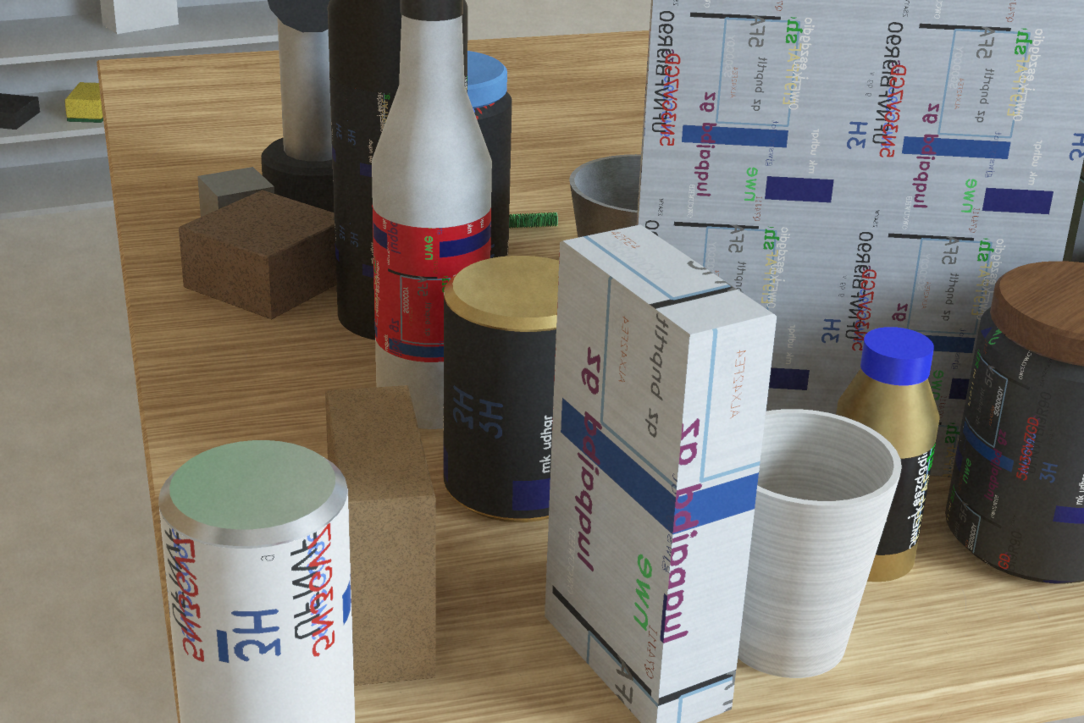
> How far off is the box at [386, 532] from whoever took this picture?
62.1 cm.
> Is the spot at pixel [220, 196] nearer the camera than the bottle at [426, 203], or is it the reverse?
The bottle at [426, 203].
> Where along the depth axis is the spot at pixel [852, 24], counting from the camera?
70.3 cm.
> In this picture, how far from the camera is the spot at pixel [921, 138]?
72.6 cm.
